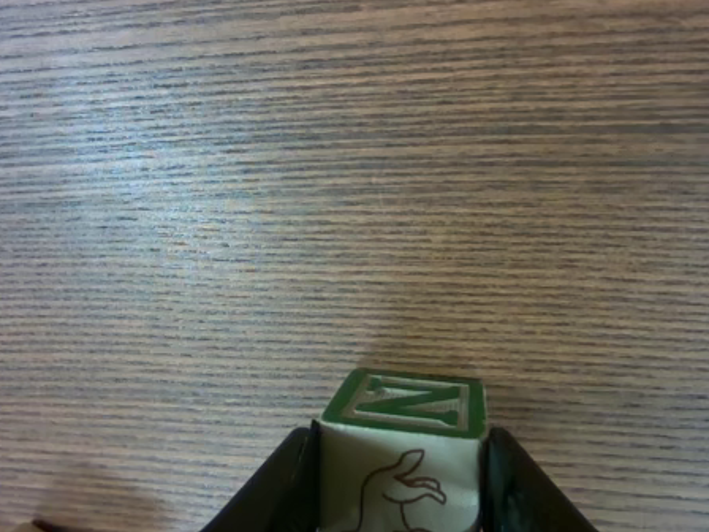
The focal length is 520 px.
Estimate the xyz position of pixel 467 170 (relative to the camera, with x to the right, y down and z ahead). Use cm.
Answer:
(2.4, -2.0, 10.8)

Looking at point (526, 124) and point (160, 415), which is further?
point (160, 415)

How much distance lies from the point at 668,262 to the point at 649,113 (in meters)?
0.03

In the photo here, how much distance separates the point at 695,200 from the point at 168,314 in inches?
4.75

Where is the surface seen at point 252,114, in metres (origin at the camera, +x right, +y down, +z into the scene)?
(-0.023, -0.034, 0.117)

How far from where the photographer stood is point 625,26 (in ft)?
0.32

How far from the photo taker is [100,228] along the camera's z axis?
130mm

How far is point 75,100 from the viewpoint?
5.00 inches

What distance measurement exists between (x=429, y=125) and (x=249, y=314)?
60 mm

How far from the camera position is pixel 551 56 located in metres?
0.10

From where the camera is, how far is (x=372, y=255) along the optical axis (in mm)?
115

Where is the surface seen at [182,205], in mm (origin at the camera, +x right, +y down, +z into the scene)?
(-40, -14, 124)

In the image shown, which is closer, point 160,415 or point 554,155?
point 554,155

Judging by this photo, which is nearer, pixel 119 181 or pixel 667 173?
pixel 667 173

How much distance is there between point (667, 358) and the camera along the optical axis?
10.3 cm

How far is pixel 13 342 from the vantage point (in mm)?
140

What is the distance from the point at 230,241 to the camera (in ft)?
0.40

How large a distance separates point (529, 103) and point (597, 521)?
9.4 cm

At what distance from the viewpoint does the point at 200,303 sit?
12.6cm

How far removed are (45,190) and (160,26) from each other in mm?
50

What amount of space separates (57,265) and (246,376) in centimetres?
5.5
